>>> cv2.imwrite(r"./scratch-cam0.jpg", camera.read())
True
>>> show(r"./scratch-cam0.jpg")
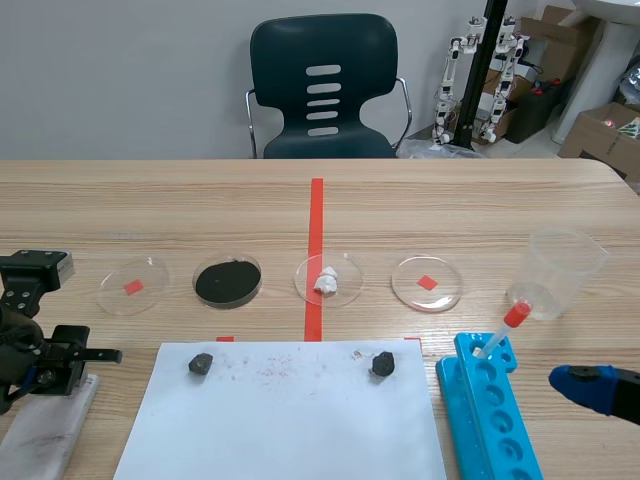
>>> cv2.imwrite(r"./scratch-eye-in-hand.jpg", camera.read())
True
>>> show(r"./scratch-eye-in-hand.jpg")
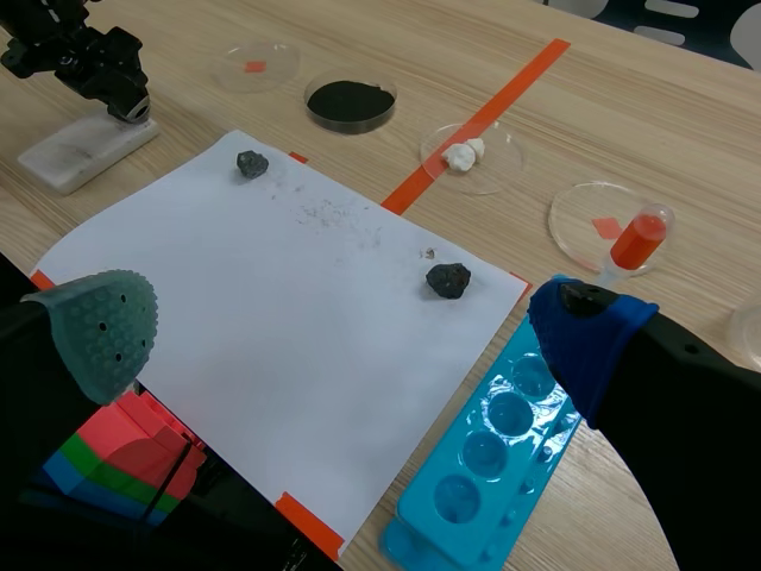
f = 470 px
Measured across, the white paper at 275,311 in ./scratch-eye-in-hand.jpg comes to 21 cm.
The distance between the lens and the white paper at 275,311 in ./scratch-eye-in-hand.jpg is 32 cm.
